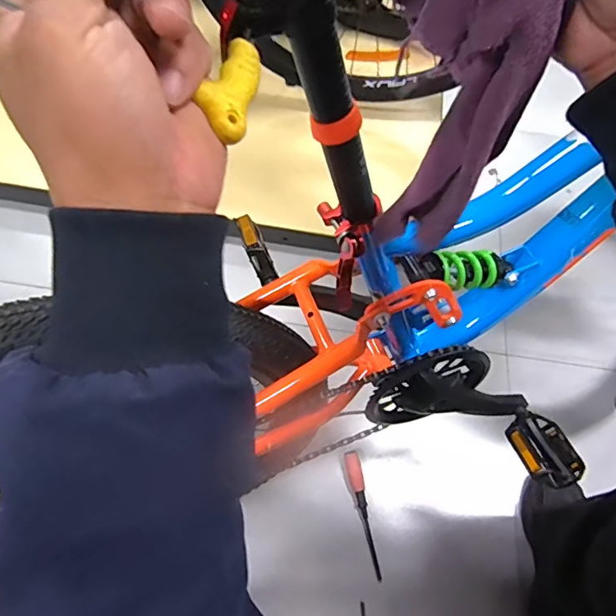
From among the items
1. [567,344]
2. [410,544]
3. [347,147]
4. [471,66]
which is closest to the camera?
[471,66]

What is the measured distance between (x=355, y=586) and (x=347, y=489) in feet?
0.467

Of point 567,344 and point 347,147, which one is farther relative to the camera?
point 567,344

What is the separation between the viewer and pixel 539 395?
3.223 ft

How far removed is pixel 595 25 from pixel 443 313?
13.06 inches

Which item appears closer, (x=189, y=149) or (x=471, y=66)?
(x=189, y=149)

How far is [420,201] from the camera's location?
1.086 feet

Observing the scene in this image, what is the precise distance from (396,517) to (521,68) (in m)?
0.765

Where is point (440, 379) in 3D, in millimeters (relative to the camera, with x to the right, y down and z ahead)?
(157, 85, 597)

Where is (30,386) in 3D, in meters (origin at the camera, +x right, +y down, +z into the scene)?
(-0.094, 0.026, 0.165)

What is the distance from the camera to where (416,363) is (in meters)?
0.554

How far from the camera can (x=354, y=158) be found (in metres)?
0.361

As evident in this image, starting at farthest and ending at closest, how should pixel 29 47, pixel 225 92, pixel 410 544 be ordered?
pixel 410 544 → pixel 225 92 → pixel 29 47

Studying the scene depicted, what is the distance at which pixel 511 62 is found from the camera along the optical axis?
236 millimetres

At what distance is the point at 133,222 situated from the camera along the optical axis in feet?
0.614

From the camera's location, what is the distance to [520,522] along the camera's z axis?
0.856m

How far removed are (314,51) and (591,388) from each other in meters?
0.916

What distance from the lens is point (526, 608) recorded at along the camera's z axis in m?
0.804

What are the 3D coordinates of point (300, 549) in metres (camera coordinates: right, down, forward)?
(-0.013, 0.387, 0.801)

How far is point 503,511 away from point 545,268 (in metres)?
0.566

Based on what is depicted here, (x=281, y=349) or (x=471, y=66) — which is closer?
(x=471, y=66)

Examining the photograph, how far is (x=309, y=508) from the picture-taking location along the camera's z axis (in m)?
0.830

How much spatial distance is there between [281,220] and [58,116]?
0.849 metres
